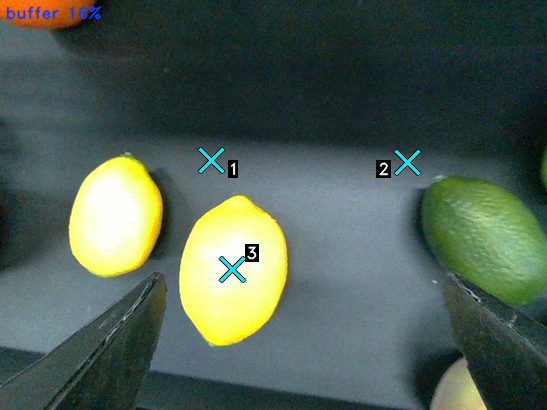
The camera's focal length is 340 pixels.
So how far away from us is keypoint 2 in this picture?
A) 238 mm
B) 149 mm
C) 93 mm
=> A
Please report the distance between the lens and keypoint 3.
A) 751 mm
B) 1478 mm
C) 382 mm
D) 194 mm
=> D
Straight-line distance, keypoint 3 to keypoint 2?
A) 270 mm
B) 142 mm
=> B
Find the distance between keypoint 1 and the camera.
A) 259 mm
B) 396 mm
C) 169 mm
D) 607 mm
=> A
